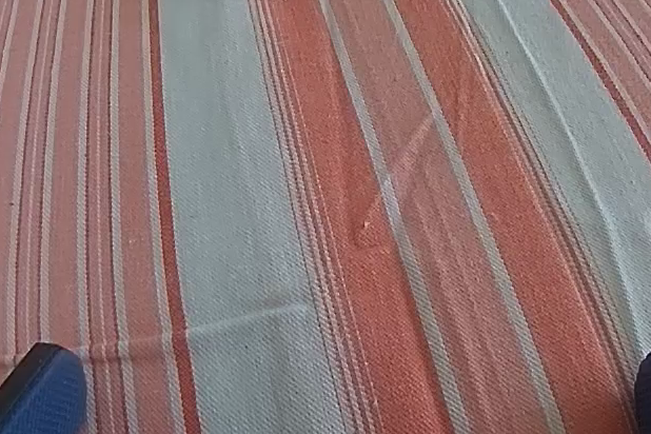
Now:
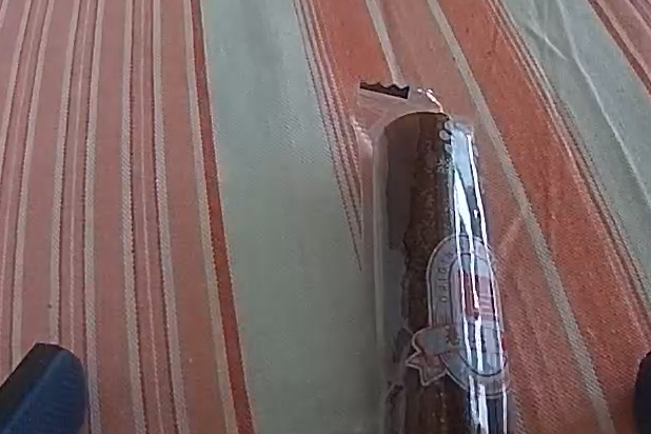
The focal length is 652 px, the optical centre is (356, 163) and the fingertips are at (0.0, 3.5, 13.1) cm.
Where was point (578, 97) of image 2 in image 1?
[492, 21]
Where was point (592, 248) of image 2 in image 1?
[499, 144]
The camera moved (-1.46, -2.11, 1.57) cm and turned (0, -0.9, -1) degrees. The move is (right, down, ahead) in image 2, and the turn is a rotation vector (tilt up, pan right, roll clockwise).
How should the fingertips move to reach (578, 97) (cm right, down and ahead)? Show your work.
In image 1: (492, 21)
Lens distortion: small
Corrected for the turn = (492, 21) rotated by (0, 0.9, 1) degrees = (505, 23)
Shift in y = 23 − 97 = -74 px
Pixels from centre = 23 − 163 = -140 px
Depth = (focal length × move down − pixels from centre × move ahead) / shift = (652 × (-2.11) − (-140) × 1.57) / (-74) = (-1375.72 − (-219.8)) / (-74) = -1155.92 / (-74) = 15.6 cm
Right of the camera ≈ 5.6 cm
Down from the camera ≈ -1.7 cm
From the fingertips = (right, down, depth) − fingertips = (5.6, -1.7, 15.6) − (0.0, 3.5, 13.1) = (5.6, -5.2, 2.5) cm
If I closed now, would that point be between the fingertips? no
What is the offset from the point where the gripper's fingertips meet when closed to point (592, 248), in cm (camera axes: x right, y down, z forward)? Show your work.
In image 1: (499, 144)
Lens distortion: large, but it mostly cancels out here
Corrected for the turn = (499, 144) rotated by (0, 0.9, 1) degrees = (510, 147)
Shift in y = 147 − 248 = -101 px
Pixels from centre = 147 − 163 = -16 px
Depth = (focal length × move down − pixels from centre × move ahead) / shift = (652 × (-2.11) − (-16) × 1.57) / (-101) = (-1375.72 − (-25.12)) / (-101) = -1350.6 / (-101) = 13.4 cm
Right of the camera ≈ 5.1 cm
Down from the camera ≈ 1.8 cm
From the fingertips = (right, down, depth) − fingertips = (5.1, 1.8, 13.4) − (0.0, 3.5, 13.1) = (5.1, -1.7, 0.3) cm
If I closed now, would that point be between the fingertips? no
